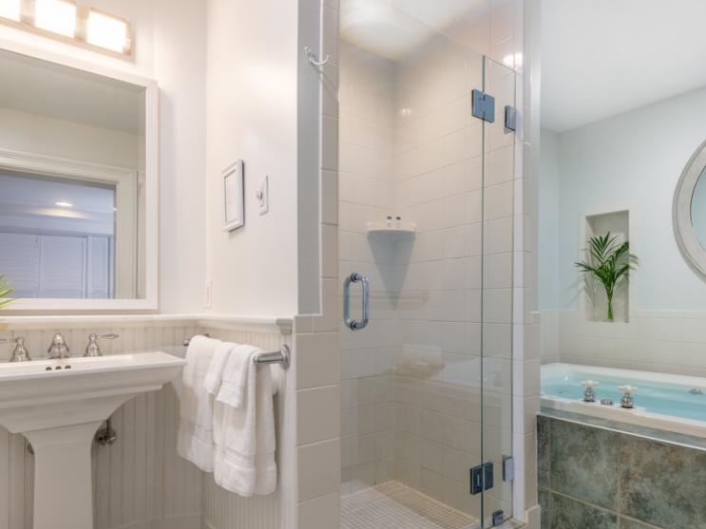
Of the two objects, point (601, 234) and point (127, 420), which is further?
point (601, 234)

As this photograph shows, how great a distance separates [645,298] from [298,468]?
280cm

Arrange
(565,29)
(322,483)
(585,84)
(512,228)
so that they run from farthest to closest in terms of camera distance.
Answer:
1. (585,84)
2. (565,29)
3. (512,228)
4. (322,483)

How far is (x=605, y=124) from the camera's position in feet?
10.7

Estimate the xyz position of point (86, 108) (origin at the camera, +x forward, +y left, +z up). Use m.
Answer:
(2.11, 1.07, 0.64)

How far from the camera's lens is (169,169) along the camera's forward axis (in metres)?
2.22

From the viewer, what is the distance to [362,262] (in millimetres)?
1756

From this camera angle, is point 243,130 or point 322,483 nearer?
point 322,483

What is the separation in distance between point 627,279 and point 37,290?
135 inches

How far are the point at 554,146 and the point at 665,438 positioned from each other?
276 centimetres

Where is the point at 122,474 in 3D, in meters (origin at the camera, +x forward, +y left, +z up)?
(1.99, 0.92, -0.87)

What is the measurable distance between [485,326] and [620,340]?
1.80 metres

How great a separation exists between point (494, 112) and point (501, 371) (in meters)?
1.17

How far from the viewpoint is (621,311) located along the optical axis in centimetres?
306

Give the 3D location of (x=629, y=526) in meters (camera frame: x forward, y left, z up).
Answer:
(1.50, -1.05, -1.00)

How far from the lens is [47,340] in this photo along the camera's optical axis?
191 centimetres

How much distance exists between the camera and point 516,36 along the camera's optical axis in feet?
6.69

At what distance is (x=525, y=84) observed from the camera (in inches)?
78.5

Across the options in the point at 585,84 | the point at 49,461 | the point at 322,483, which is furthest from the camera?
the point at 585,84

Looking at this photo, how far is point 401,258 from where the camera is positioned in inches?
73.2

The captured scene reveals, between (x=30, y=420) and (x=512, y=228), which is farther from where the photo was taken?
(x=512, y=228)

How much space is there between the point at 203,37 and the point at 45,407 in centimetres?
172

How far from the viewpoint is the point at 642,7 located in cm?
209
